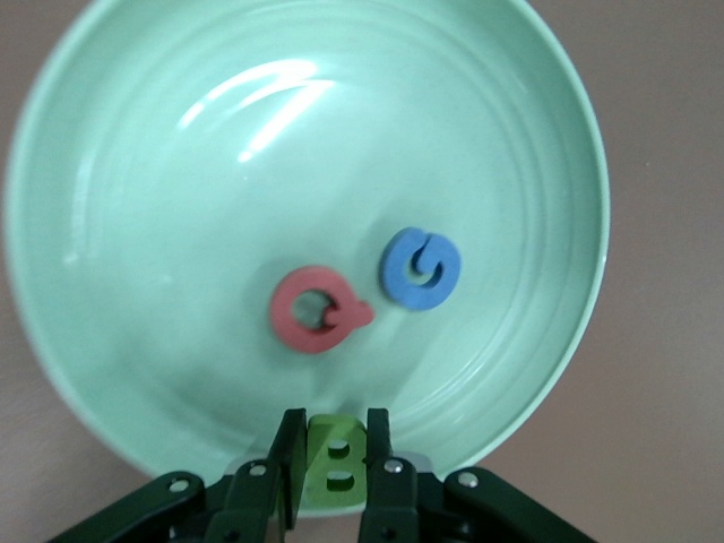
[request] What depth does the camera see pixel <694, 24> at in inches? A rough figure will do. Reply in plain English.
[reply] It's 7 inches away.
[request] How far away from the viewer does pixel <423, 405> sit in inches? A rough figure will do. Reply in plain English.
[reply] Close to 7 inches.
[request] Which object has the greater depth, pixel <93, 509> or pixel <321, 454>? Reply in plain English.
[reply] Pixel <93, 509> is more distant.
[request] Find the depth of the mint plate at <136, 226>. Use inches. A rough figure will do. Reply in plain English.
[reply] I'd say 6 inches.
[request] Estimate how far from the lens pixel <216, 41> is. Use inches. A rough figure will do. Reply in plain English.
[reply] 5 inches from the camera.
[request] distance from camera to pixel <172, 167> in inches? A rough figure will do. Reply in plain English.
[reply] Pixel <172, 167> sits about 6 inches away.
[request] Along the viewing direction, how far away is pixel <670, 261> in inches? A rough figure will do. Reply in plain English.
[reply] 8 inches from the camera.
